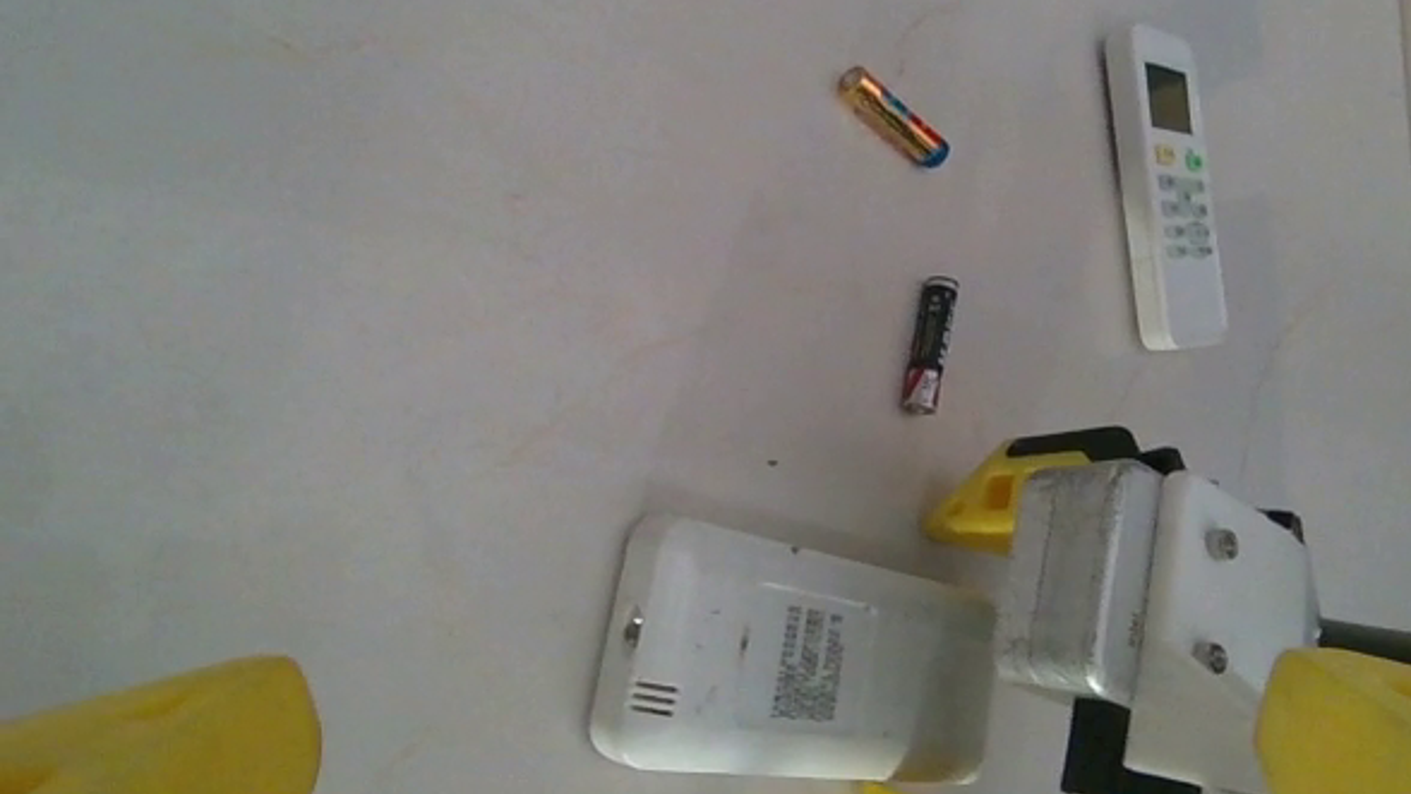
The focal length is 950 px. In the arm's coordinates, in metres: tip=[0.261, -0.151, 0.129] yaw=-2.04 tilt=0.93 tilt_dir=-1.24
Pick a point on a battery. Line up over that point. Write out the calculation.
Battery: pixel (937, 303)
Where the gripper would land: (369, 611)
Offset right in the image ≈ 0.161 m
Offset up in the image ≈ 0.079 m
Image right, in the arm's axes = (cos(yaw), sin(yaw)) = (cos(-2.04), sin(-2.04)) = (-0.452, -0.892)
Image up, in the arm's axes = (-sin(yaw), cos(yaw)) = (0.892, -0.452)
Move = offset right × image right + offset up × image up = 0.161 × (-0.452, -0.892) + 0.079 × (0.892, -0.452) = (-0.002, -0.179) m
New position = tip + move = (0.261, -0.151) + (-0.002, -0.179) = (0.259, -0.330) m
Distance to move = √((-0.002)² + (-0.179)²) = 0.179 m
Lined up to begin with (within 0.02 m)? 0.179 ≥ 0.02, so no
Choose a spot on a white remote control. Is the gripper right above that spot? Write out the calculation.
White remote control: pixel (1160, 128)
Where the gripper would land: (369, 611)
Offset right in the image ≈ 0.292 m
Offset up in the image ≈ 0.166 m
Image right, in the arm's axes = (cos(yaw), sin(yaw)) = (cos(-2.04), sin(-2.04)) = (-0.452, -0.892)
Image up, in the arm's axes = (-sin(yaw), cos(yaw)) = (0.892, -0.452)
Move = offset right × image right + offset up × image up = 0.292 × (-0.452, -0.892) + 0.166 × (0.892, -0.452) = (0.016, -0.335) m
New position = tip + move = (0.261, -0.151) + (0.016, -0.335) = (0.277, -0.486) m
Distance to move = √(0.016² + (-0.335)²) = 0.335 m
Lined up (within 0.02 m)? 0.335 ≥ 0.02, so no
